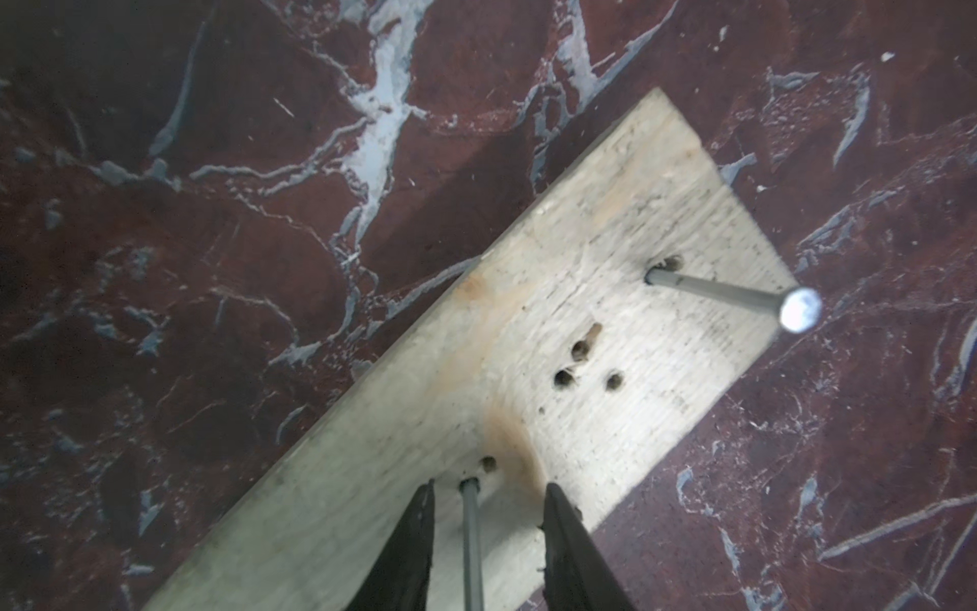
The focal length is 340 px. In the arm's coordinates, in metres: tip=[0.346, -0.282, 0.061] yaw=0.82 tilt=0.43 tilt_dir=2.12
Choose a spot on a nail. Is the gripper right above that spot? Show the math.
Nail: pixel (470, 529)
Spot straight below the gripper: (486, 488)
Error right in the image ≈ -0.005 m
Error up in the image ≈ -0.006 m
Image right, in the arm's axes = (cos(yaw), sin(yaw)) = (cos(0.82), sin(0.82)) = (0.682, 0.731)
Image up, in the arm's axes = (-sin(yaw), cos(yaw)) = (-0.731, 0.682)
Move = error right * image right + error up * image up = -0.005 * (0.682, 0.731) + (-0.006) * (-0.731, 0.682) = (0.001, -0.008) m
Goal = tip + move = (0.346, -0.282) + (0.001, -0.008) = (0.347, -0.290) m
Length of the move = sqrt(0.001^2 + (-0.008)^2) = 0.008 m
Lined up (within 0.02 m)? 0.008 < 0.02, so yes
